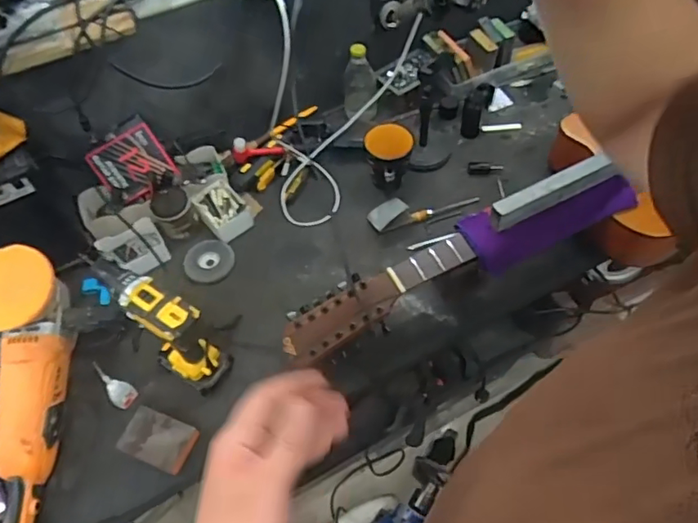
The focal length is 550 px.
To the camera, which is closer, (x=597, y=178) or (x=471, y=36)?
(x=597, y=178)

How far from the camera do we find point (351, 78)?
1.11 m

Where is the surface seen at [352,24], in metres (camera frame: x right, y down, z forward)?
(0.007, -0.460, 1.058)

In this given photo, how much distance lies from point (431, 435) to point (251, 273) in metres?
0.84

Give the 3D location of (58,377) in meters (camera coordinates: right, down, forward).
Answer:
(-0.434, 0.173, 0.815)

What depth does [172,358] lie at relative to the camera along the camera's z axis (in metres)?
0.86

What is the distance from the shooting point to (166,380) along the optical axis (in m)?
0.89

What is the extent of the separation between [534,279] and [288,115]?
568 mm

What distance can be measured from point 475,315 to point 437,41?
0.57 m

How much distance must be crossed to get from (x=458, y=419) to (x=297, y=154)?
36.16 inches

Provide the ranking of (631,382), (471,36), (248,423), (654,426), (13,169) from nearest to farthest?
1. (654,426)
2. (631,382)
3. (248,423)
4. (13,169)
5. (471,36)

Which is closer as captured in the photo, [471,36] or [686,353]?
[686,353]

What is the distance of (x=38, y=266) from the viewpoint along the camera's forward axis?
79.7 cm

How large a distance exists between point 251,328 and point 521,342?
662 millimetres

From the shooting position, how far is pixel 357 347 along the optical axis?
0.87 meters

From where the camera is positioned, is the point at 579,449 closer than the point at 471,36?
Yes

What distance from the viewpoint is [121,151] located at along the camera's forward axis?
3.260ft

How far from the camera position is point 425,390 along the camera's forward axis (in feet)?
3.87

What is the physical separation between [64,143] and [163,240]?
24.0 cm

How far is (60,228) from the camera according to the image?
0.97 meters

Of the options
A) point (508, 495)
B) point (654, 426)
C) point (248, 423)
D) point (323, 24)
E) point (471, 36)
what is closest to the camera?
point (654, 426)

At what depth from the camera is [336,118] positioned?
1173mm

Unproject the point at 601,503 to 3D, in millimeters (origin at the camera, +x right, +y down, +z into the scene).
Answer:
(114, 109, 250)
